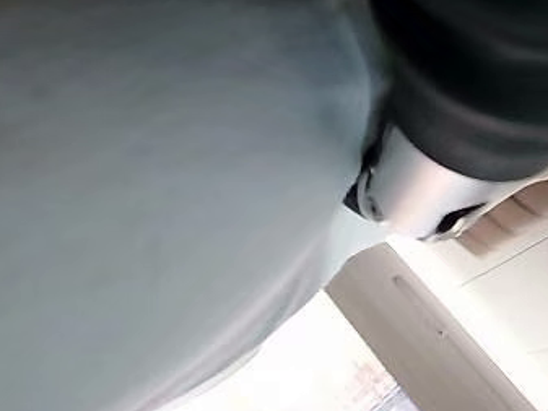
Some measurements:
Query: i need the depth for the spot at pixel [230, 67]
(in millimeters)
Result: 94 mm.
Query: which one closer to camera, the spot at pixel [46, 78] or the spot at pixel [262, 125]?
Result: The spot at pixel [46, 78] is closer to the camera.
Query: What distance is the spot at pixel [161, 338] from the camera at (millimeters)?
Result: Estimated at 114 mm.
